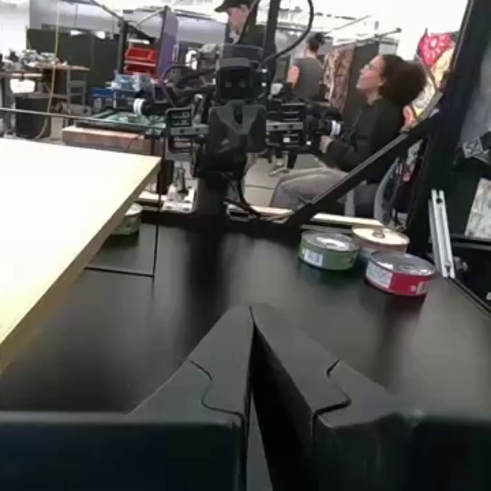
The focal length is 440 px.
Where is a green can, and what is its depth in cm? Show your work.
Pixel: (326, 251)
Opposite edges: (299, 250), (356, 250)
Span in pixels = 356 - 299 = 57 px
True span ≈ 8.3 cm
Distance from the camera = focal length · true span / span in pixels = 440 · 8.3 / 57 = 64.1 cm
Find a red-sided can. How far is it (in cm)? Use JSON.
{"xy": [398, 273], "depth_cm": 57.8}
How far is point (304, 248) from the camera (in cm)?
66.9
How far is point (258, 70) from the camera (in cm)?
56.4
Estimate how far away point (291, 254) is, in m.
0.686
